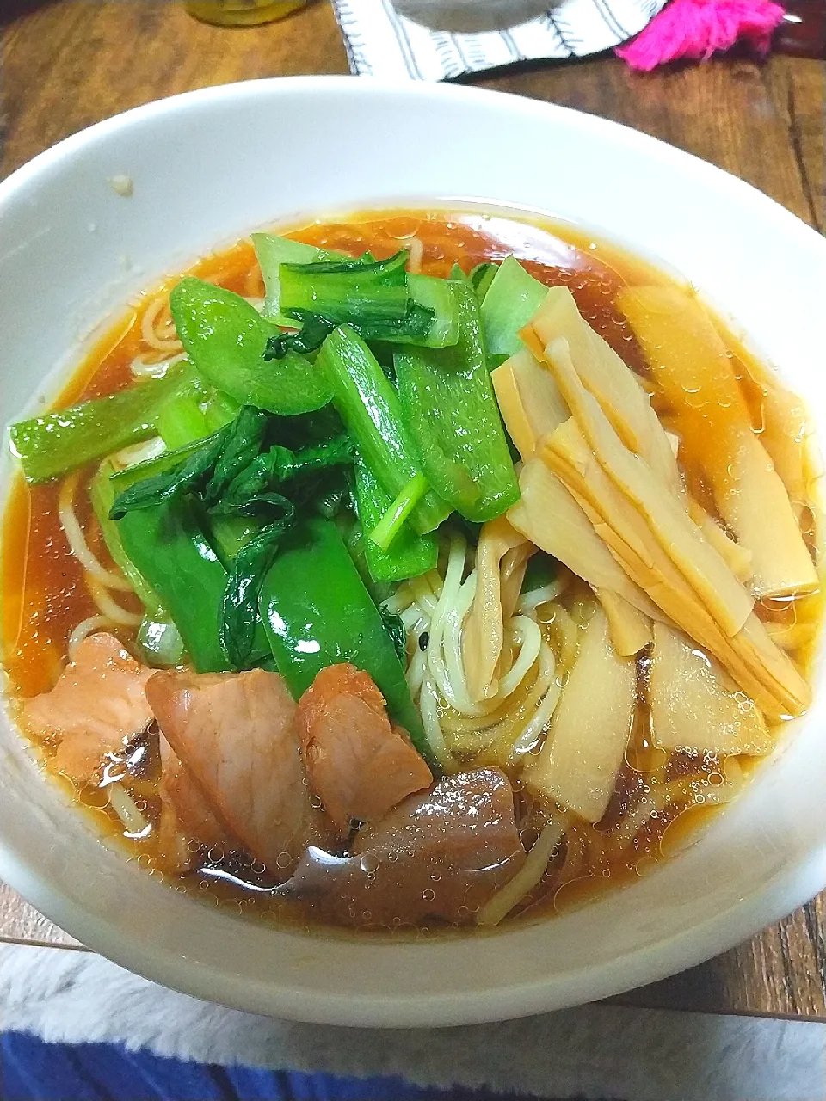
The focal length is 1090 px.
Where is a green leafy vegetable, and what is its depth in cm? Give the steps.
Position in the image: (329, 620)
Edge pixels: (281, 545), (428, 757)
Size in pixels = sqrt((428 - 281)^2 + (757 - 545)^2) = 258 px
Real size ≈ 5.4 cm
Distance from the camera = focal length * real size / size in pixels = 1090 * 5.4 / 258 = 22.8 cm
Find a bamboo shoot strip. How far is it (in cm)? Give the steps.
Position in the image: (720, 433)
Edge pixels: (652, 286), (798, 590)
Size in pixels = sqrt((798 - 652)^2 + (590 - 286)^2) = 337 px
Real size ≈ 8.4 cm
Distance from the camera = focal length * real size / size in pixels = 1090 * 8.4 / 337 = 27.2 cm
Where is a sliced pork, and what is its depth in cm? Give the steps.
Position in the image: (422, 857)
Edge pixels: (314, 903), (512, 817)
Size in pixels = sqrt((512 - 314)^2 + (903 - 817)^2) = 216 px
Real size ≈ 4.4 cm
Distance from the camera = focal length * real size / size in pixels = 1090 * 4.4 / 216 = 22.2 cm
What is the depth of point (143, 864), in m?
0.22
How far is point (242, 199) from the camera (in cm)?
30.8
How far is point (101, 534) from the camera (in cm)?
26.1
